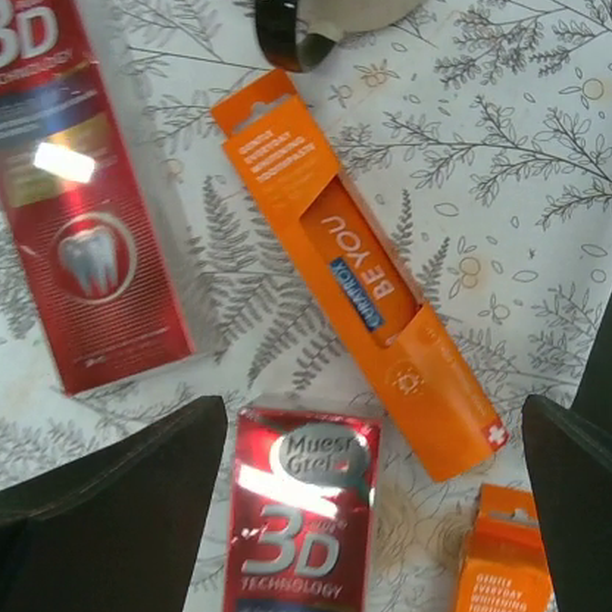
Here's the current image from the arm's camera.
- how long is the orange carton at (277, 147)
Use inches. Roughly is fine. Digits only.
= 7
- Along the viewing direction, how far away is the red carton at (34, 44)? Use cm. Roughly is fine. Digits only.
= 22
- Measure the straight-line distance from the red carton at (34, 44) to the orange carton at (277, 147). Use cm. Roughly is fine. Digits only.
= 10
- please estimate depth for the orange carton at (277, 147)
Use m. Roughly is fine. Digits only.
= 0.22
